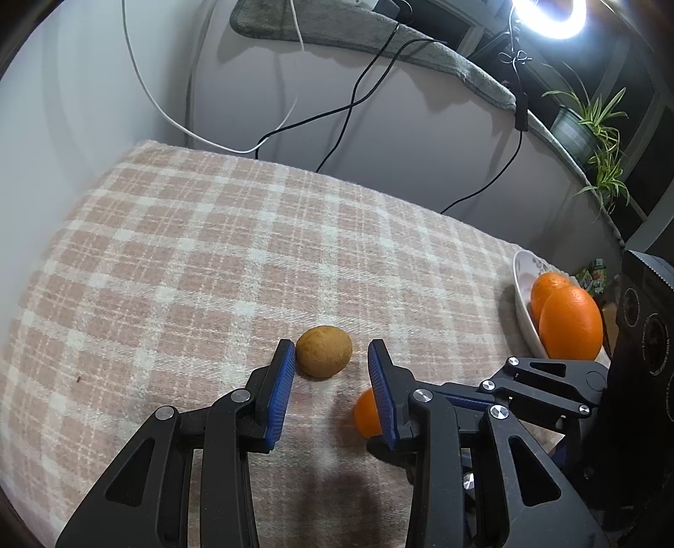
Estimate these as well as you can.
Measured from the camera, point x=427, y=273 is 20.8 centimetres away.
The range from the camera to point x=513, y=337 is 20.6 centimetres.
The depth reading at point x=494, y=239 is 30.9 centimetres.
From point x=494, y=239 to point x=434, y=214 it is 11.5 centimetres.
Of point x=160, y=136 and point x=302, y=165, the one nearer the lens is point x=160, y=136.
